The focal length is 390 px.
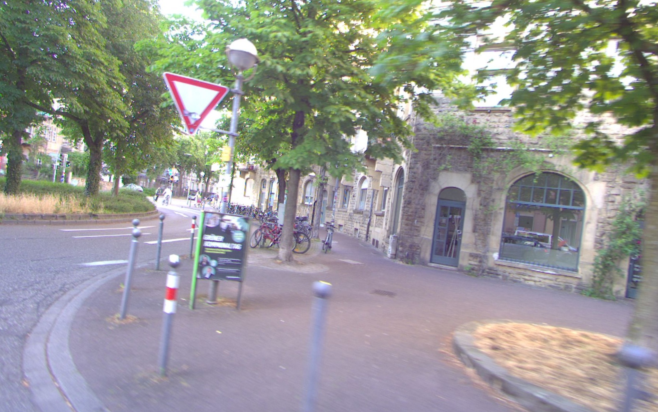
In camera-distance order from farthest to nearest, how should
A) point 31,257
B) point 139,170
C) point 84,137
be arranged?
point 139,170 > point 84,137 > point 31,257

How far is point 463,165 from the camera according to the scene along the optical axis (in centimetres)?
1291

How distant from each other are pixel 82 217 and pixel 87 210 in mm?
1239

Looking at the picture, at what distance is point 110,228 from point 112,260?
258 inches

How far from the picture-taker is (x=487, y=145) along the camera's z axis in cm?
1254

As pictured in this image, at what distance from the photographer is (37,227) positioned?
37.5 ft

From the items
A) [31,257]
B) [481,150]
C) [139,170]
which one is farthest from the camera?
[139,170]

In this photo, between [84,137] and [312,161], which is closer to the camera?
[312,161]

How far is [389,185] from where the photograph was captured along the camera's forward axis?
17.3 meters

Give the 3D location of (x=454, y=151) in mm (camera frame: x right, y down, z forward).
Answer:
(4275, -1759, 13023)

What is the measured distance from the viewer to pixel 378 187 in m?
20.0

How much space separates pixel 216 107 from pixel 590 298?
1085cm

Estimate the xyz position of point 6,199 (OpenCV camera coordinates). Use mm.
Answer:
(-9841, -183, 12027)

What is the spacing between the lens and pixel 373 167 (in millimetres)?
19980

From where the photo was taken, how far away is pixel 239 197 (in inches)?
1677

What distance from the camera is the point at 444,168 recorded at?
12443mm

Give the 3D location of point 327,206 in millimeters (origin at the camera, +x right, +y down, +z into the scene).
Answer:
(-60, 18, 29764)

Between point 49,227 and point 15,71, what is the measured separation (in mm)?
5699

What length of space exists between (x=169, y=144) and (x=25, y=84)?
13480 mm

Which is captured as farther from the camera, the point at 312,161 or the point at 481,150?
the point at 481,150

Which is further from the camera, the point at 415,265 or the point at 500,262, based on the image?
the point at 415,265

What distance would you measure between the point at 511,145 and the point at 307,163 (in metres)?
7.68

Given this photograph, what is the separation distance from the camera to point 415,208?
13.4 meters
